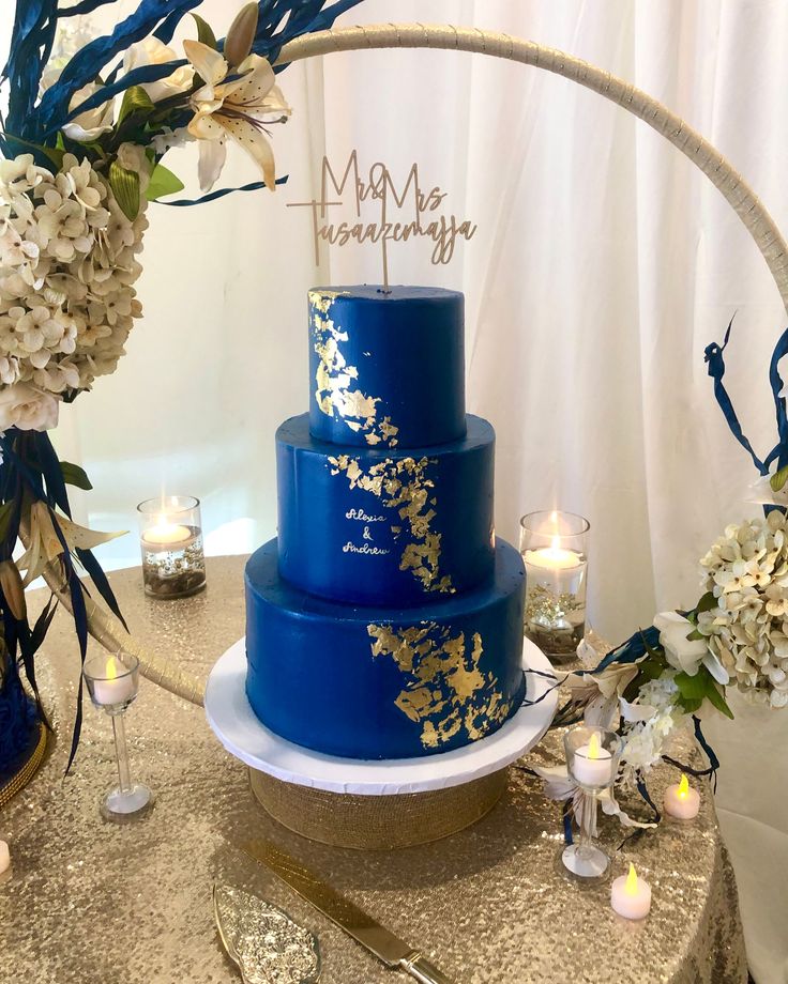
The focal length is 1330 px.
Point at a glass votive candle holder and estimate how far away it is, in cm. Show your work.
Position in the image: (555, 580)
Endpoints: (552, 511), (559, 660)
Apparent size = sqrt((559 - 552)^2 + (660 - 511)^2) = 149 px
True size: about 17.1 cm
Distance from the camera = focal length * true size / apparent size = 1330 * 17.1 / 149 = 152.6 cm
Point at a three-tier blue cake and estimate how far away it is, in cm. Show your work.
Position in the image: (384, 543)
Endpoints: (381, 758), (394, 287)
Apparent size = sqrt((394 - 381)^2 + (758 - 287)^2) = 471 px
True size: about 40.8 cm
Distance from the camera = focal length * true size / apparent size = 1330 * 40.8 / 471 = 115.2 cm
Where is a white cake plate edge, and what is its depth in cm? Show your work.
Position in the image: (372, 773)
Endpoints: (211, 728), (539, 741)
Apparent size = sqrt((539 - 211)^2 + (741 - 728)^2) = 328 px
True size: about 28.3 cm
Distance from the camera = focal length * true size / apparent size = 1330 * 28.3 / 328 = 114.8 cm
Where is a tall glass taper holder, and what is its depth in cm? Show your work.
Position in the image: (117, 702)
Endpoints: (108, 655), (127, 817)
Apparent size = sqrt((127 - 108)^2 + (817 - 655)^2) = 163 px
True size: about 14.7 cm
Distance from the camera = focal length * true size / apparent size = 1330 * 14.7 / 163 = 119.9 cm
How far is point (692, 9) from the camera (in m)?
1.510
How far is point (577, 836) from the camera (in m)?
1.157
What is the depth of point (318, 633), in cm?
113.5
